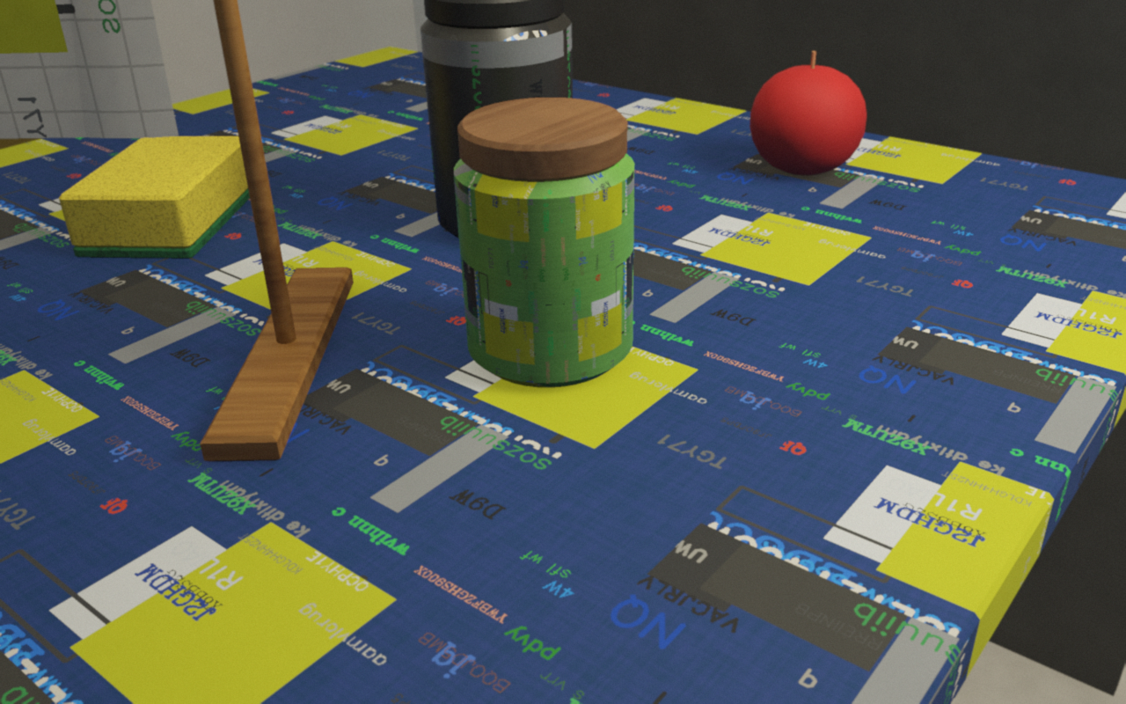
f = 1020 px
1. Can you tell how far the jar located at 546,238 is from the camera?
Roughly 40.4 cm.
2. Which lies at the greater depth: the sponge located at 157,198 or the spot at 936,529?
The sponge located at 157,198.
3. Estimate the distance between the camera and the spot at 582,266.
Roughly 41.4 cm.
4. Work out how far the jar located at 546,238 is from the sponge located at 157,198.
Roughly 26.9 cm.
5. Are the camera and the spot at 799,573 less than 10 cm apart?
No.
